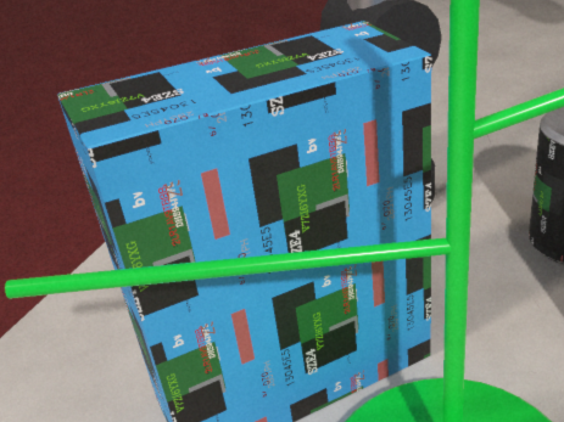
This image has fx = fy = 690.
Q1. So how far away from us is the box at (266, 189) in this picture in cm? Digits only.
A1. 34.0

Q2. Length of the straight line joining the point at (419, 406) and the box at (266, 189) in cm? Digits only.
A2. 17.2

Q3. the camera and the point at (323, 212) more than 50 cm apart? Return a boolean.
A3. False

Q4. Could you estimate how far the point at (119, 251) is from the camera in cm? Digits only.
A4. 32.2

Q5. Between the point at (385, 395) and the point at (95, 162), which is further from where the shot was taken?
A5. point at (385, 395)

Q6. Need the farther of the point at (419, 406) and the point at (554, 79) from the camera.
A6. point at (554, 79)

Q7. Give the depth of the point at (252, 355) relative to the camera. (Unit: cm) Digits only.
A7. 38.8

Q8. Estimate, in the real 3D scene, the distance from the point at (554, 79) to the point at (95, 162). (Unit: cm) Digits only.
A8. 67.0

